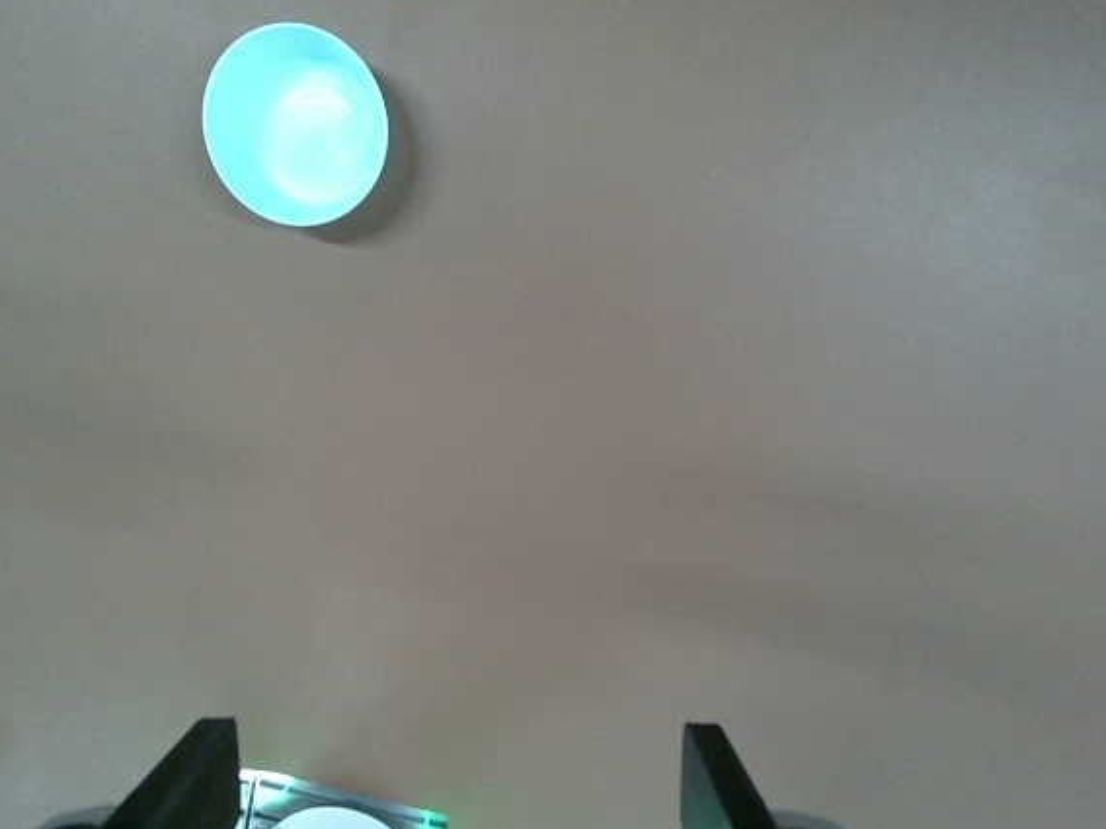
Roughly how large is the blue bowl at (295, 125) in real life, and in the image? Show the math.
Real size ≈ 12.3 cm
Opposite edges: (223, 53), (368, 198)
Size in the image = √((368 − 223)² + (198 − 53)²) = 205 px
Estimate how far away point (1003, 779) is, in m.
0.666
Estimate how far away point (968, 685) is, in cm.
63.7
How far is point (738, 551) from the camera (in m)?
0.606
